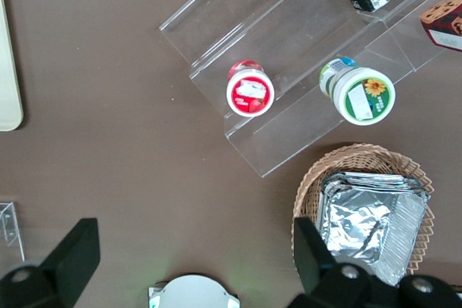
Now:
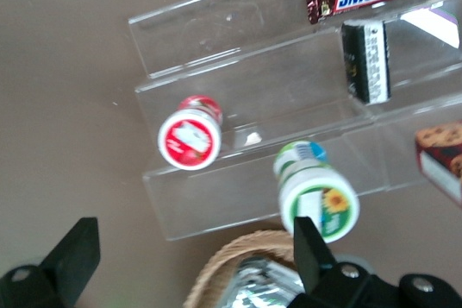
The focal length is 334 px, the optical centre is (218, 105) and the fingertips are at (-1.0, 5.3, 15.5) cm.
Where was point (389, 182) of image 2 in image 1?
[414, 65]
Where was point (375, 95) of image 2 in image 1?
[376, 1]
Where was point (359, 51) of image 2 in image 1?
out of view
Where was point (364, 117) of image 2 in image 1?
[374, 22]
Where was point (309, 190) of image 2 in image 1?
[353, 86]
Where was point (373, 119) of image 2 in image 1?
[382, 20]
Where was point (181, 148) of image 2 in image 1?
[247, 101]
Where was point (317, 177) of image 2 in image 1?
[355, 75]
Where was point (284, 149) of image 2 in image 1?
[323, 71]
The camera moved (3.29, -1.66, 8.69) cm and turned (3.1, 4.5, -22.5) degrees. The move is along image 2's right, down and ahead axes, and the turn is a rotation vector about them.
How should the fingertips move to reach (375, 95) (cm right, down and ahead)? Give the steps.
In image 1: (376, 1)
Lens distortion: small
Without the rotation = (376, 1) rotated by (-3.1, -4.5, 22.5) degrees = (367, 83)
Parallax in y = 83 - 95 = -12 px
Pixels from centre = 83 - 105 = -22 px
Depth = (focal length · move down - pixels from centre · move ahead) / parallax = (334 · (-1.66) - (-22) · 8.69) / (-12) = (-554.44 - (-191.18)) / (-12) = -363.26 / (-12) = 30.3 cm
Right of the camera = (x - centre x) · depth / focal length = (375 - 218) · 30.3 / 334 = 14.2 cm
Down from the camera = (y - centre y) · depth / focal length = (95 - 105) · 30.3 / 334 = -0.9 cm
Offset = (right, down, depth) - fingertips = (14.2, -0.9, 30.3) - (-1.0, 5.3, 15.5) = (15.2, -6.2, 14.8) cm
Between the fingers? no
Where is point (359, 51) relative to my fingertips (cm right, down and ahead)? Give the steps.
In image 1: out of view, so can't triangulate
Depth ≈ 30.0 cm
Right of the camera = (x - centre x) · depth / focal length = (359 - 218) · 30.0 / 334 = 12.7 cm
Down from the camera = (y - centre y) · depth / focal length = (51 - 105) · 30.0 / 334 = -4.9 cm
Offset = (right, down, depth) - fingertips = (12.7, -4.9, 30.0) - (-1.0, 5.3, 15.5) = (13.7, -10.2, 14.5) cm
Between the fingers? no
